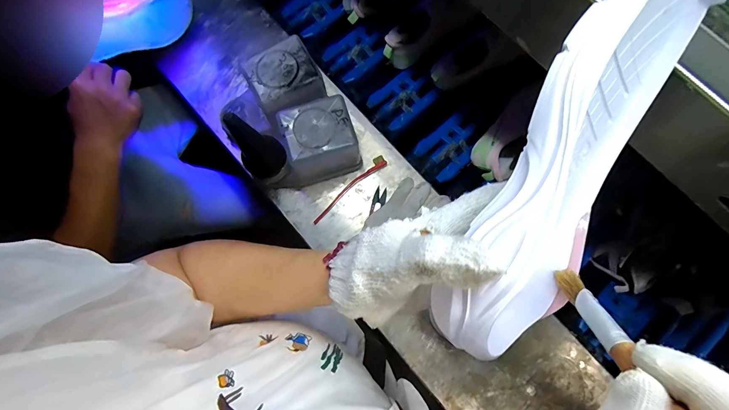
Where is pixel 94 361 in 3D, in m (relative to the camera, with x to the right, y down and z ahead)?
(-0.141, 0.082, 0.172)

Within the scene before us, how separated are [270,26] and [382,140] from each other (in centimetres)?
32.4

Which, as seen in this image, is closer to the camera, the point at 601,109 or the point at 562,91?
the point at 562,91

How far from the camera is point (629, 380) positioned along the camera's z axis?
122 mm

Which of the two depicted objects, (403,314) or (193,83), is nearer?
(403,314)

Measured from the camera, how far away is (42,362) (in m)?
0.157

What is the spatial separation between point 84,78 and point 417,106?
53.6 cm

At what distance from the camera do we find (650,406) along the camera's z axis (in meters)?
0.116

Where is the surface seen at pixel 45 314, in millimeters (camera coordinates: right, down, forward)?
(-147, 51, 153)

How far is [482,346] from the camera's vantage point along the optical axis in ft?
0.585

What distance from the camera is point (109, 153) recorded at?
0.492 metres

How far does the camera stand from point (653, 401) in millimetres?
116

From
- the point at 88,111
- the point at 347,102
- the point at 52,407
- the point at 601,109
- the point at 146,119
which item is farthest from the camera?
the point at 146,119

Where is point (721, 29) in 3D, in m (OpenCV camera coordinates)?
(0.250, -0.122, 0.231)

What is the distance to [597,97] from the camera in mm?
199

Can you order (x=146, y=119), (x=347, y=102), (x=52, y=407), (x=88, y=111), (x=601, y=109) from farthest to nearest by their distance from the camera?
(x=146, y=119), (x=347, y=102), (x=88, y=111), (x=601, y=109), (x=52, y=407)

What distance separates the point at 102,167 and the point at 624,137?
1.993 ft

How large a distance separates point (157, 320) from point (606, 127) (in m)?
0.316

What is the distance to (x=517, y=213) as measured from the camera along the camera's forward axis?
0.175 m

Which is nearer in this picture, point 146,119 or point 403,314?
point 403,314

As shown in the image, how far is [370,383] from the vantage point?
290 millimetres

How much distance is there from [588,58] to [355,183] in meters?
0.452

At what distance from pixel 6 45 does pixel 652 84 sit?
68.2 cm
